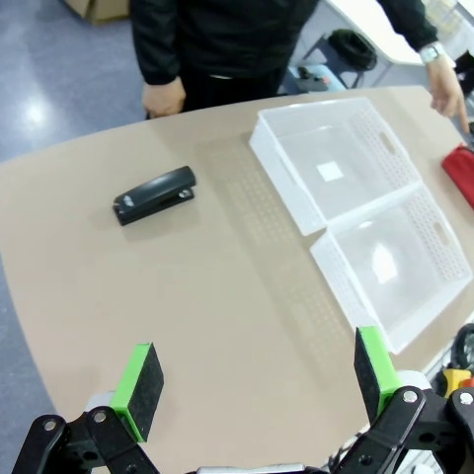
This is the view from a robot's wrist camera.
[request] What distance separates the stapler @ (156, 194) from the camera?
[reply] about 46.8 cm
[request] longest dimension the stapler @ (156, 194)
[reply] about 11.8 cm
